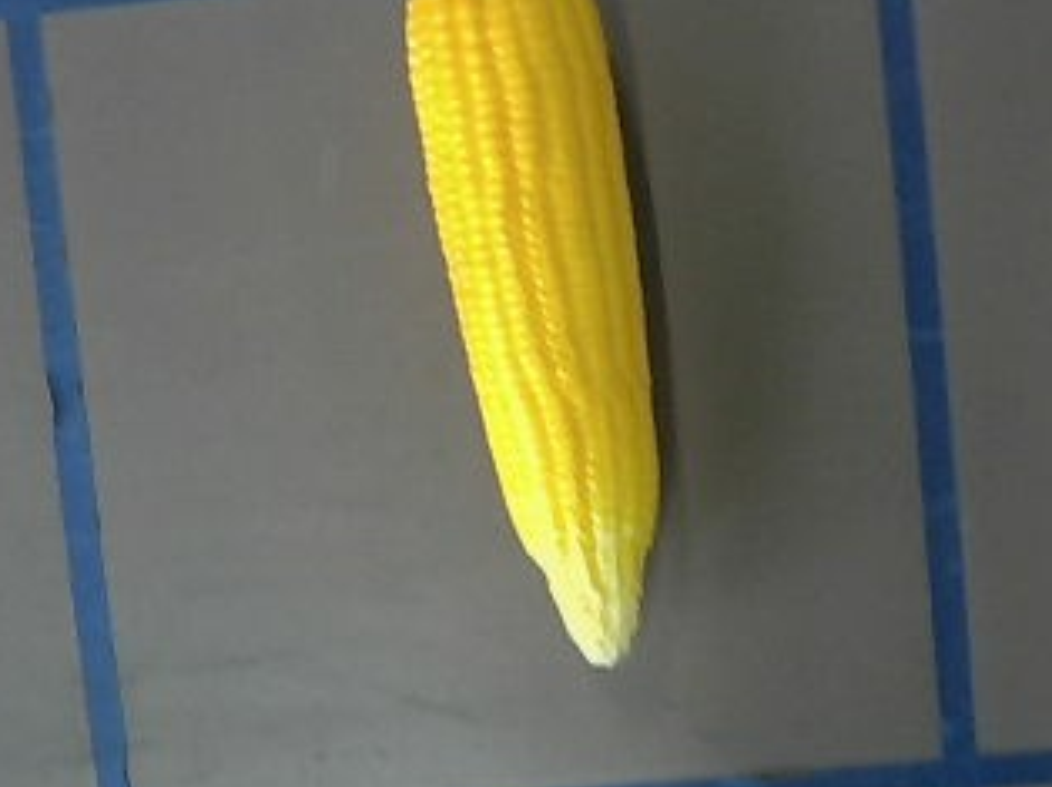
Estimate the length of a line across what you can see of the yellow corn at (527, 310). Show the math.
Real size ≈ 4.6 cm
Opposite edges: (461, 322), (639, 292)
Apparent size = √((639 − 461)² + (322 − 292)²) = 181 px
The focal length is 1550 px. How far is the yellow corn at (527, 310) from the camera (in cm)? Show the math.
Depth = focal length × real size / apparent size = 1550 × 4.6 / 181 = 39.4 cm
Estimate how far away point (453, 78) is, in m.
0.384
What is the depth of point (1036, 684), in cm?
43.4
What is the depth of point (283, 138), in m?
0.431
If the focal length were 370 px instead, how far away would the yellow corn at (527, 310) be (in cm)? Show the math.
Depth = focal length × real size / apparent size = 370 × 4.6 / 181 = 9.4 cm
